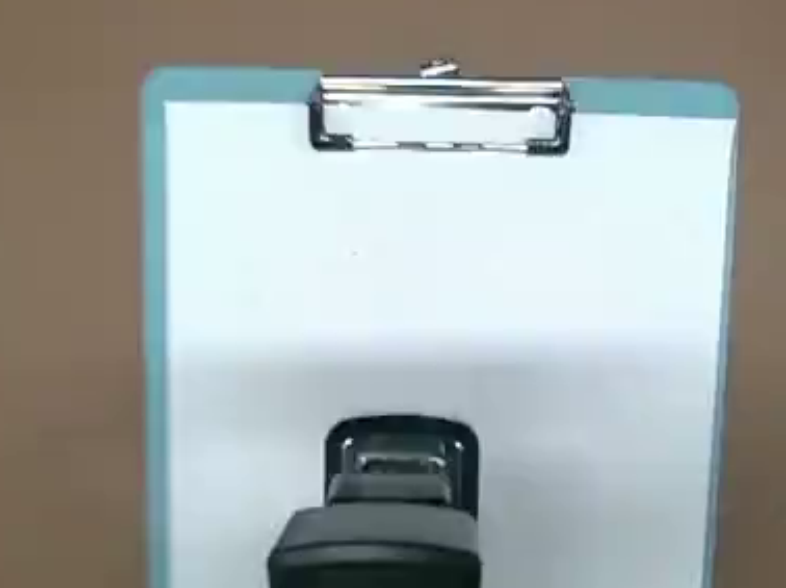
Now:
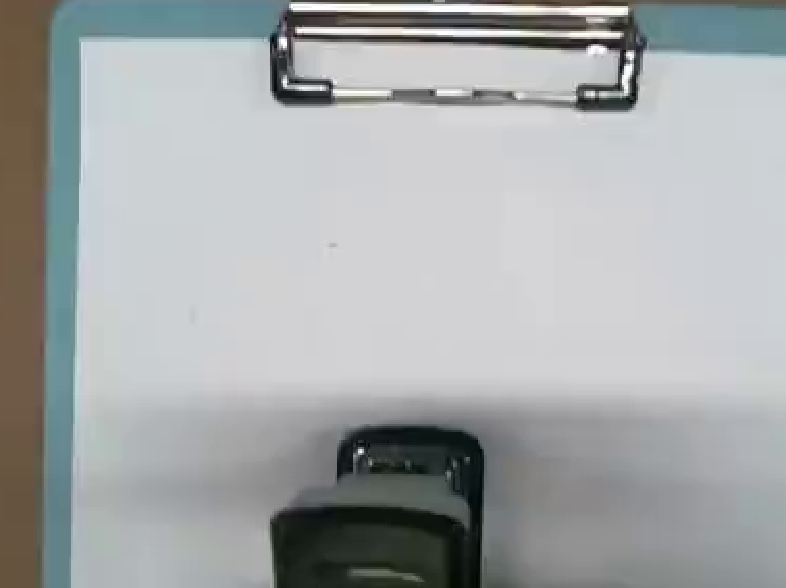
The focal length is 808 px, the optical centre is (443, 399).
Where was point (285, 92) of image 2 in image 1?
[320, 142]
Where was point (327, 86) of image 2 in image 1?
[350, 139]
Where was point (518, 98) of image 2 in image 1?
[485, 147]
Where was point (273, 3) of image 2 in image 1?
[308, 75]
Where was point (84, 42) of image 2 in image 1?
[169, 104]
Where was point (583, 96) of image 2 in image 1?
[531, 146]
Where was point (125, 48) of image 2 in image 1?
[200, 107]
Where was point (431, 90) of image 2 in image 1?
[423, 142]
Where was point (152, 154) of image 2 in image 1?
[222, 185]
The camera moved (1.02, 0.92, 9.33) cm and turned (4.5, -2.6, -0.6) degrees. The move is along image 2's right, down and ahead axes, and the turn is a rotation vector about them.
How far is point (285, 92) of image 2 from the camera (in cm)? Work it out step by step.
Same point in image 1: (320, 142)
Lens distortion: small
With the camera's turn undone = (320, 142) rotated by (-4.5, 2.6, 0.6) degrees = (362, 211)
Disparity in y = 211 − 92 = 119 px
Pixels from centre = 211 − 399 = -188 px
Depth = (focal length × move down − pixels from centre × move ahead) / disparity = (808 × 0.92 − (-188) × 9.33) / 119 = (743.36 − (-1754.04)) / 119 = 2497.4 / 119 = 21.0 cm
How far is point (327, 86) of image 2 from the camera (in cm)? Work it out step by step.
Same point in image 1: (350, 139)
Lens distortion: small
With the camera's turn undone = (350, 139) rotated by (-4.5, 2.6, 0.6) degrees = (391, 208)
Disparity in y = 208 − 86 = 122 px
Pixels from centre = 208 − 399 = -191 px
Depth = (focal length × move down − pixels from centre × move ahead) / disparity = (808 × 0.92 − (-191) × 9.33) / 122 = (743.36 − (-1782.03)) / 122 = 2525.39 / 122 = 20.7 cm
